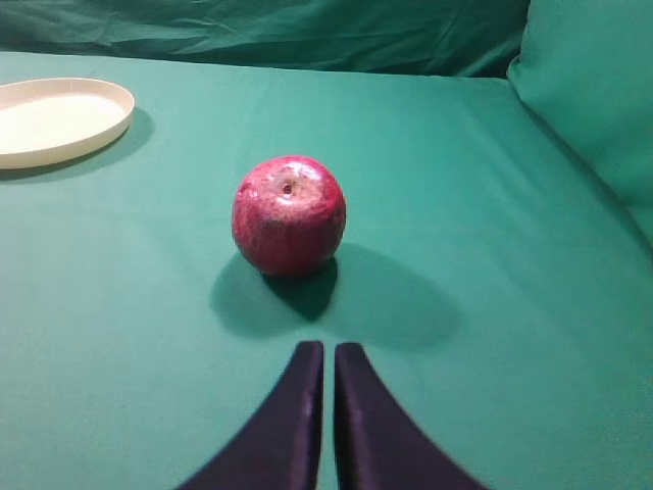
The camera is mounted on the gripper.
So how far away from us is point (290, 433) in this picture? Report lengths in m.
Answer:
0.079 m
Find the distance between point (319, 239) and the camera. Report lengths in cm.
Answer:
27.8 cm
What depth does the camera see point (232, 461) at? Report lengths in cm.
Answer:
7.1 cm
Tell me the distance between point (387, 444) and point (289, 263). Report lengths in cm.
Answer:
20.9 cm
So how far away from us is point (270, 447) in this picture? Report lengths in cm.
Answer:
7.5 cm
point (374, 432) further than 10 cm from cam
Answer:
no
